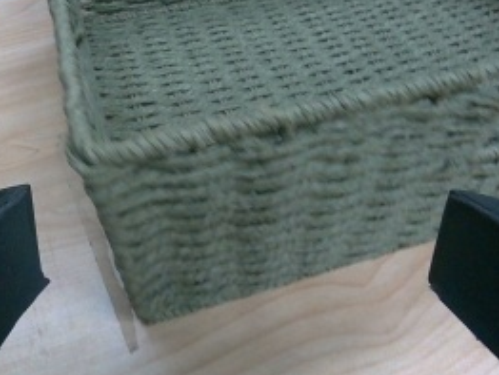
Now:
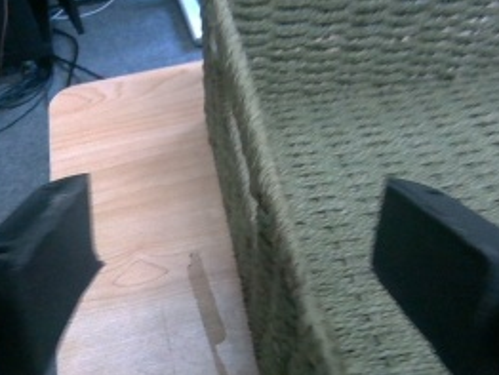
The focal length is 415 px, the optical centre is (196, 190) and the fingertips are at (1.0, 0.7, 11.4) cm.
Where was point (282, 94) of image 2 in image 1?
[142, 3]
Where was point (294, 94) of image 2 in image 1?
[152, 3]
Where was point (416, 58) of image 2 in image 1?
out of view
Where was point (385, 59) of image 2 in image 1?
out of view
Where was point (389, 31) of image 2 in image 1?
out of view
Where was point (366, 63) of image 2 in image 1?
out of view
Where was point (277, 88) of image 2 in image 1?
out of view
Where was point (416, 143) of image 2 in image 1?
[254, 37]
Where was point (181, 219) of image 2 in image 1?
[51, 111]
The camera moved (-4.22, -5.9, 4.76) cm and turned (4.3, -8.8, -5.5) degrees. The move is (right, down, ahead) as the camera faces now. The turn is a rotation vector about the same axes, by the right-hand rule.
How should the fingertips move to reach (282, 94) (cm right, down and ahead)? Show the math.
In image 1: (142, 3)
Lens distortion: small
With the camera's turn undone = (142, 3) rotated by (-4.3, 8.8, 5.5) degrees = (223, 39)
Disparity in x = 223 - 282 = -59 px
Pixels from centre = 223 - 196 = 27 px
Depth = (focal length × move right - pixels from centre × move ahead) / disparity = (415 × (-4.22) - 27 × 4.76) / (-59) = (-1751.3 - 128.52) / (-59) = -1879.82 / (-59) = 31.9 cm
Right of the camera ≈ 6.7 cm
Down from the camera ≈ -7.5 cm
Offset = (right, down, depth) - fingertips = (6.7, -7.5, 31.9) - (1.0, 0.7, 11.4) = (5.7, -8.2, 20.5) cm
Between the fingers? no
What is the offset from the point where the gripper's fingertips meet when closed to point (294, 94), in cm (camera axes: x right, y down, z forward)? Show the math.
In image 1: (152, 3)
Lens distortion: small
With the camera's turn undone = (152, 3) rotated by (-4.3, 8.8, 5.5) degrees = (232, 39)
Disparity in x = 232 - 294 = -62 px
Pixels from centre = 232 - 196 = 36 px
Depth = (focal length × move right - pixels from centre × move ahead) / disparity = (415 × (-4.22) - 36 × 4.76) / (-62) = (-1751.3 - 171.36) / (-62) = -1922.66 / (-62) = 31.0 cm
Right of the camera = (x - centre x) × depth / focal length = (294 - 196) × 31.0 / 415 = 7.3 cm
Down from the camera = (y - centre y) × depth / focal length = (94 - 190) × 31.0 / 415 = -7.2 cm
Offset = (right, down, depth) - fingertips = (7.3, -7.2, 31.0) - (1.0, 0.7, 11.4) = (6.3, -7.9, 19.6) cm
Between the fingers? no
